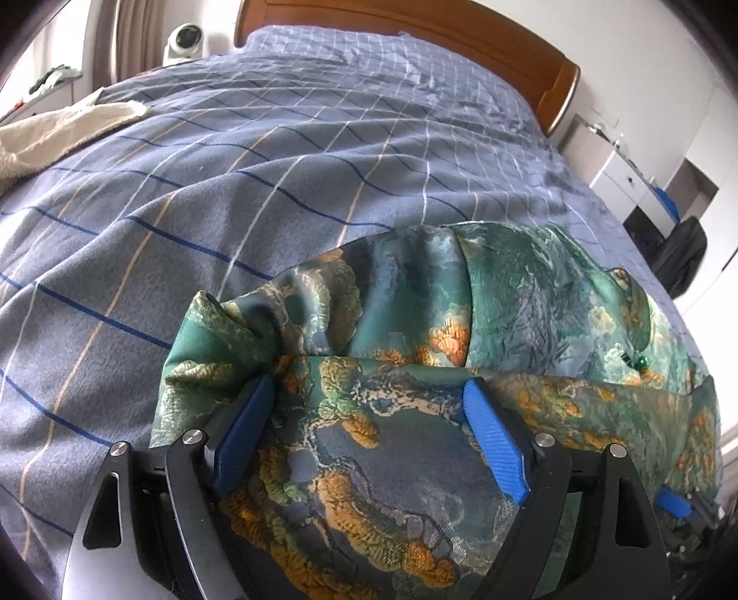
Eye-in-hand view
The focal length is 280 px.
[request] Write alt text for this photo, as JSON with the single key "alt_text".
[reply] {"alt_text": "A gripper's black jaws with blue pads in front of shiny green patterned fabric lying on a bed with a checked cover."}
[request] Depth of the surface at (392, 241) minus depth of the surface at (291, 291)? Tell me briefly.
[reply] Roughly 1.1 in.
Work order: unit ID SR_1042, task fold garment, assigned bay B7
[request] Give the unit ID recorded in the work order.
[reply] SR_1042
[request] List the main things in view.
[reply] bed, patterned green garment, cream cloth, white camera, drawers, dark bag, gripper jaws
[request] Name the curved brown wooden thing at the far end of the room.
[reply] headboard
